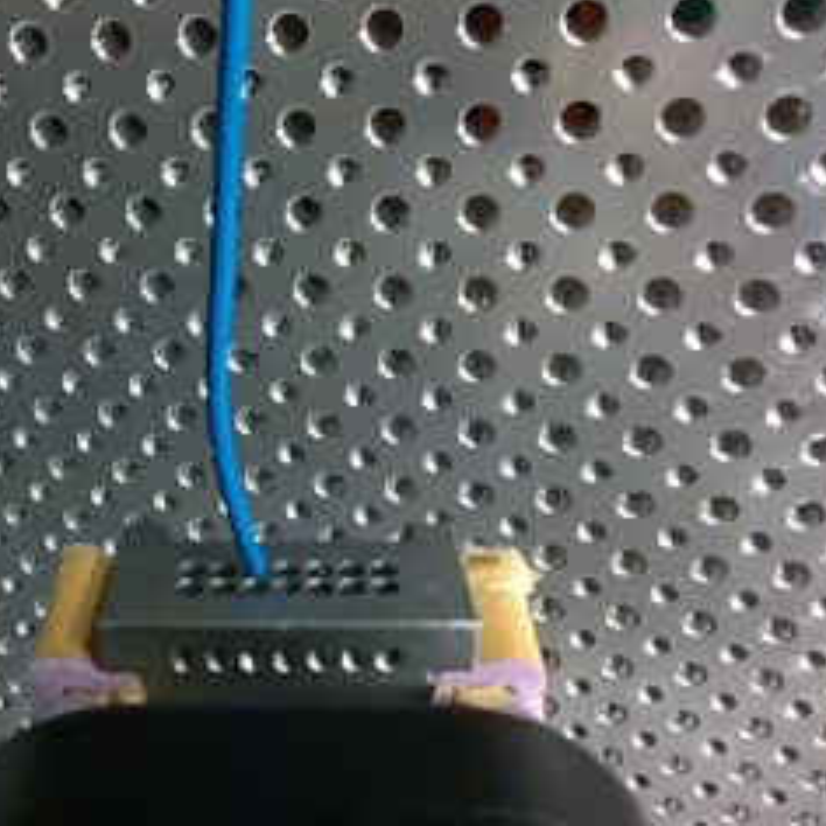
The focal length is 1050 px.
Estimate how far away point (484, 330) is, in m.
0.26
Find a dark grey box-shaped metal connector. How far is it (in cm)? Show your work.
Pixel: (337, 631)
Edges: (99, 613), (474, 618)
Size in the image = sqrt((474 - 99)^2 + (618 - 613)^2) = 375 px
True size: about 4.2 cm
Distance = focal length * true size / size in the image = 1050 * 4.2 / 375 = 11.8 cm
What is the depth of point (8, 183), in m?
0.26
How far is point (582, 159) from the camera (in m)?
0.23
